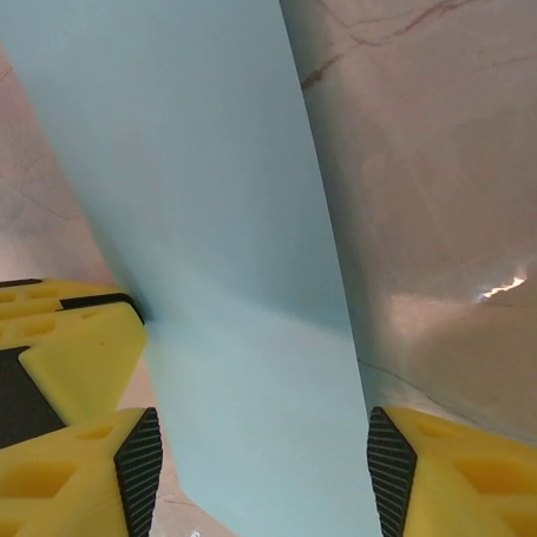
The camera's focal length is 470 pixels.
(1) Which side would I find the light blue paper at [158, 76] on relative to my fingers, left or right?
Solution: left
(2) on the wrist cam picture how far up or down is the light blue paper from where the fingers aim
Give it in millimetres.
Solution: 63 mm up
(3) What's the z-distance of the light blue paper from the camera? Give it in millimetres.
Solution: 107 mm
